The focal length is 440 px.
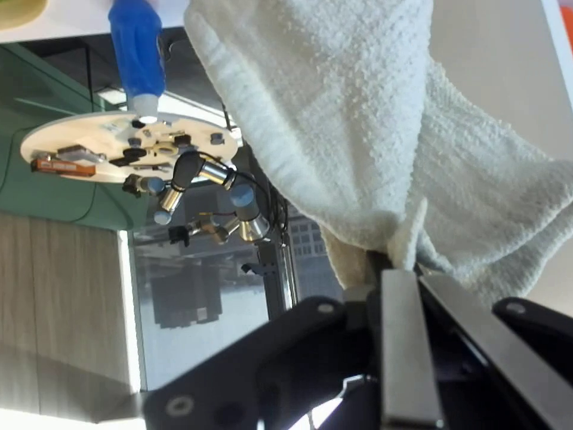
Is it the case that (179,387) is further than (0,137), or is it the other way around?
(0,137)

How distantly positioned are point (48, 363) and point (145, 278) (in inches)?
42.99

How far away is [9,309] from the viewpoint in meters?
2.804

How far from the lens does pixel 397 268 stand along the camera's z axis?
149mm

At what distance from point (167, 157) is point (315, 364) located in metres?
2.278

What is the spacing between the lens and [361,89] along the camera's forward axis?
155 mm

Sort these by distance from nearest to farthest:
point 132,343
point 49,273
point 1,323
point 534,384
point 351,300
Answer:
point 534,384 → point 351,300 → point 1,323 → point 49,273 → point 132,343

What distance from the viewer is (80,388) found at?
3.210 m

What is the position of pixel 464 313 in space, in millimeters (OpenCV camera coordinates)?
(46, 26, 111)

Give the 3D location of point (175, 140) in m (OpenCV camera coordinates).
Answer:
(-0.533, -0.360, 2.153)

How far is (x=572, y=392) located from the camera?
76 millimetres

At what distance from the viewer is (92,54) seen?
8.169ft

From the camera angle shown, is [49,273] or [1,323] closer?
[1,323]

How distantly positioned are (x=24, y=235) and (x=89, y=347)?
3.118 ft

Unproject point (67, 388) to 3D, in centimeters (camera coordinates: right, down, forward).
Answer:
(-150.0, 119.5, 310.1)

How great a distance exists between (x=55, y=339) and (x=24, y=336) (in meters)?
0.246

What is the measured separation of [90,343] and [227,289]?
109.2 cm

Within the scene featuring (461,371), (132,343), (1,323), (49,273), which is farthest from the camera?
(132,343)

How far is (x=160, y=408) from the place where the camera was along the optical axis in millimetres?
81

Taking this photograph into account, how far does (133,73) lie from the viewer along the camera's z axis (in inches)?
18.01

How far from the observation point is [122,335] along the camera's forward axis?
3.685 meters

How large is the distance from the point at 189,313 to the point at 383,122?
3882 millimetres

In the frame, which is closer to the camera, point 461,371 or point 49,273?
point 461,371
